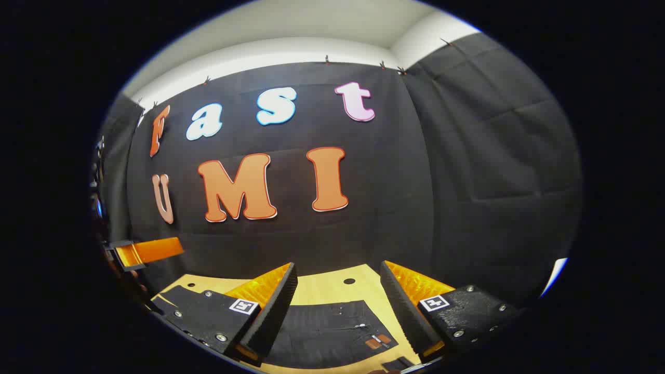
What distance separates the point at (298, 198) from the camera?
About 72.4 centimeters.

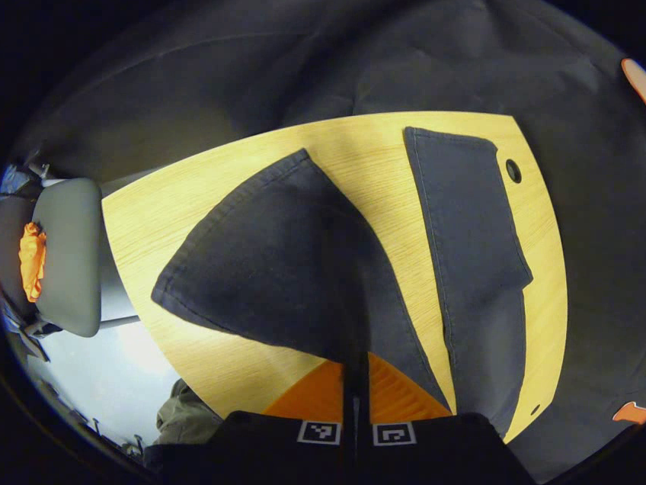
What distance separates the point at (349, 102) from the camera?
About 72.4 centimeters.

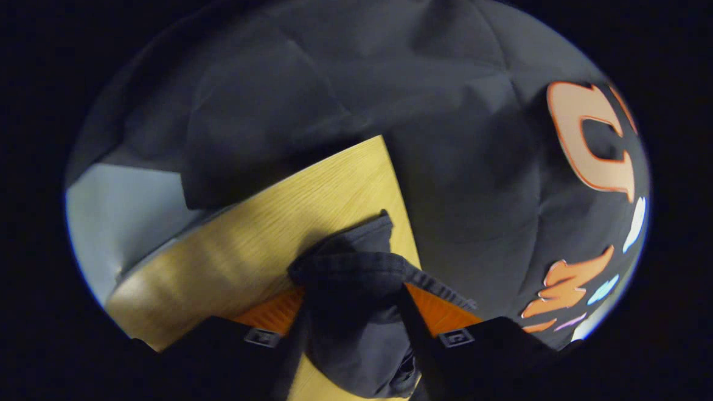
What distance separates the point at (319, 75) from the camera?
About 34.2 centimeters.

